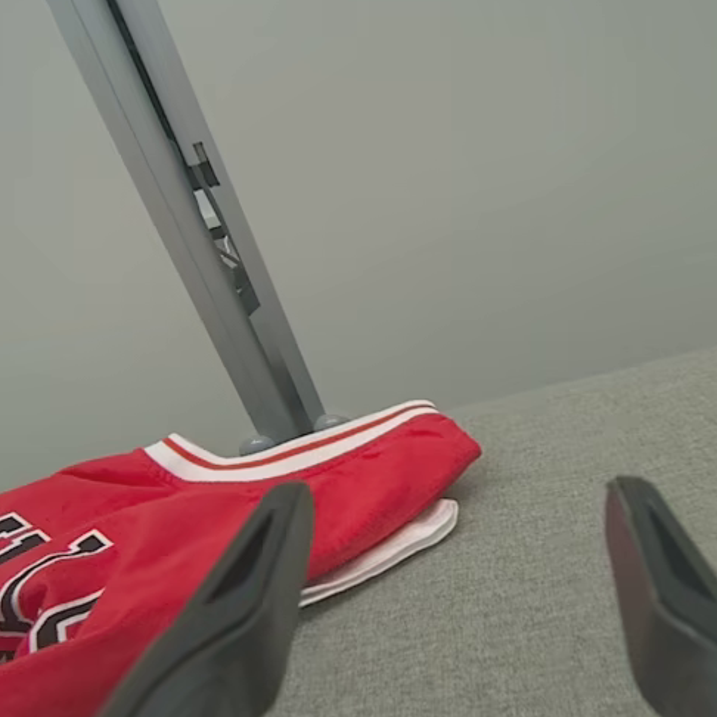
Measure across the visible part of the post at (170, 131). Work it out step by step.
Actual size ≈ 7.3 cm
Edges: (118, 153), (204, 117)
Apparent size = √((204 - 118)² + (153 - 117)²) = 93 px
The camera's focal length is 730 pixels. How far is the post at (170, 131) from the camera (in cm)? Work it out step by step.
Depth = focal length × actual size / apparent size = 730 × 7.3 / 93 = 57.3 cm
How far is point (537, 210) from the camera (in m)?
0.58
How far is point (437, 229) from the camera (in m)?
0.60
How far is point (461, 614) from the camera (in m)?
0.23
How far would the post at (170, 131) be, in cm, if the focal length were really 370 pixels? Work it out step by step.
Depth = focal length × actual size / apparent size = 370 × 7.3 / 93 = 29.0 cm
